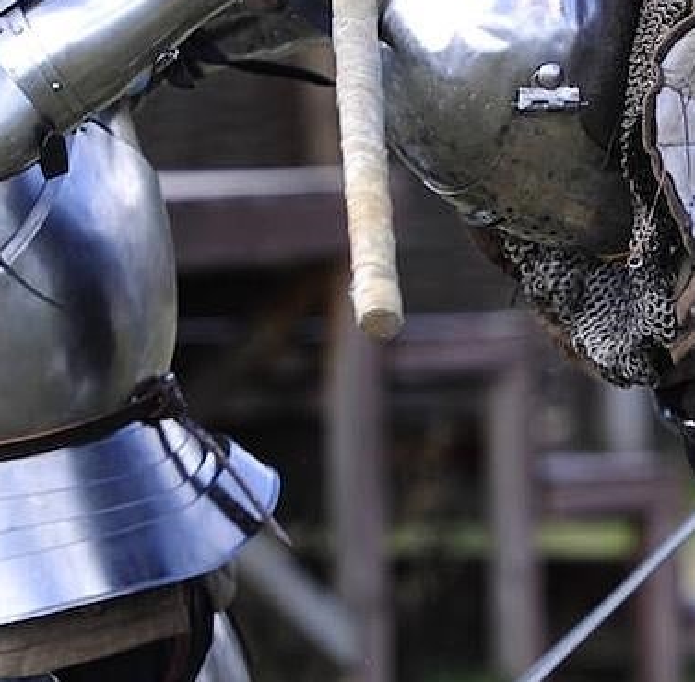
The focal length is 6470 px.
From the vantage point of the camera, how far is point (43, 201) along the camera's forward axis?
756 centimetres

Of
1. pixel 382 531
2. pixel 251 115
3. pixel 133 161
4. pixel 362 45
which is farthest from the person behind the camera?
pixel 251 115

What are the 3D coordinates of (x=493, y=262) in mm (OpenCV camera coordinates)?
(178, -96, 7923)

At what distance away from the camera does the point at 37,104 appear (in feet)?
22.9

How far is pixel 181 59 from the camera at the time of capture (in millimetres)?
8192

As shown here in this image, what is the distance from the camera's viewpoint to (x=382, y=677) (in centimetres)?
1462

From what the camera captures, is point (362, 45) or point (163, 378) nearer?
point (362, 45)

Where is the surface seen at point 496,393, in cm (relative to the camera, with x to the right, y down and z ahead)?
(35, 12, 1511)

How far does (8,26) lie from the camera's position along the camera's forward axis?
706cm

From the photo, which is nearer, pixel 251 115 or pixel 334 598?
pixel 334 598

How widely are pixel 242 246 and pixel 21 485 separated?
5848 millimetres

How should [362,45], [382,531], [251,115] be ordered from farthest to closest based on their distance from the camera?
1. [251,115]
2. [382,531]
3. [362,45]

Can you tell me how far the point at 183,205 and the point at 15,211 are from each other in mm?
5630

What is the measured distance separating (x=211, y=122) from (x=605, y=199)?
33.6ft

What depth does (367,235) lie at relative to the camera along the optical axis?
20.7ft

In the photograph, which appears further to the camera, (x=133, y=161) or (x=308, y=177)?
(x=308, y=177)

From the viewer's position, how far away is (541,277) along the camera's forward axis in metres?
7.64

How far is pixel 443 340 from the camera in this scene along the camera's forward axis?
15.1m

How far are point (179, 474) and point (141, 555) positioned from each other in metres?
0.25

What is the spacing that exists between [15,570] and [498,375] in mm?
7684

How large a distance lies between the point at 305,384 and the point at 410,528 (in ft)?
2.17

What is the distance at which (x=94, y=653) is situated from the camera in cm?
758

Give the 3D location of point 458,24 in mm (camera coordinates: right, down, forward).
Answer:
(120, -343, 7004)
